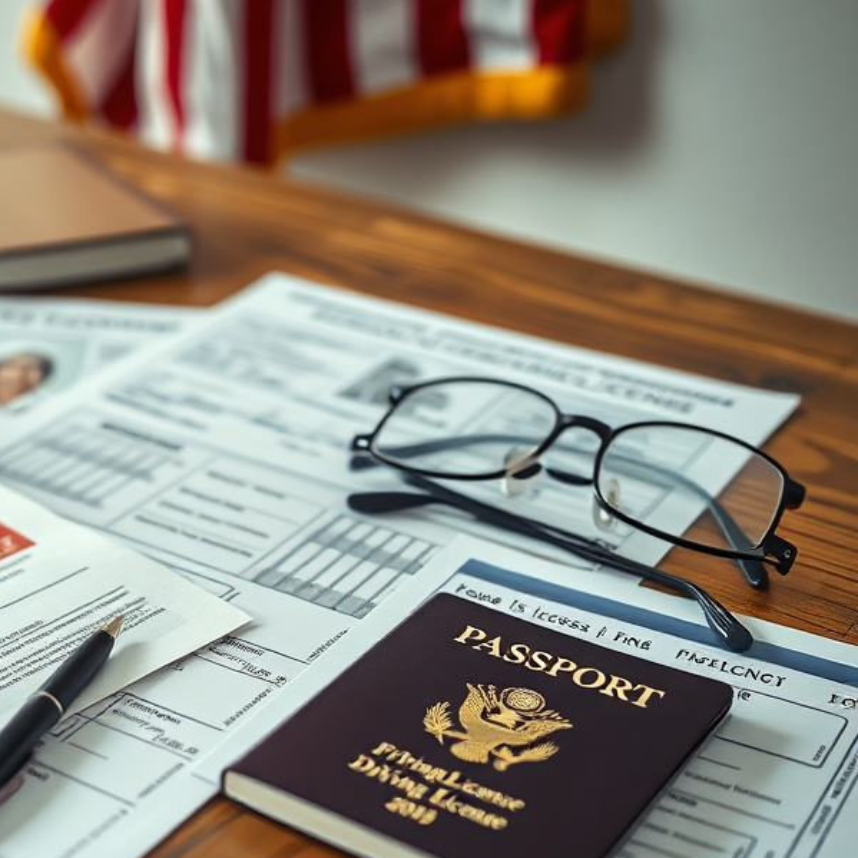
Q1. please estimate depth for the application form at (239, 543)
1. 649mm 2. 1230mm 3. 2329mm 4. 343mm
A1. 1. 649mm

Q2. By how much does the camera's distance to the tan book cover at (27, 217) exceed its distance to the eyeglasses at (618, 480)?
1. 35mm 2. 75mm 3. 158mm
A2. 3. 158mm

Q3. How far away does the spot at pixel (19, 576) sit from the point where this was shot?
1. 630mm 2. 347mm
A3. 1. 630mm

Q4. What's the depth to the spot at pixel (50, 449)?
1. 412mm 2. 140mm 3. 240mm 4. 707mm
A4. 4. 707mm

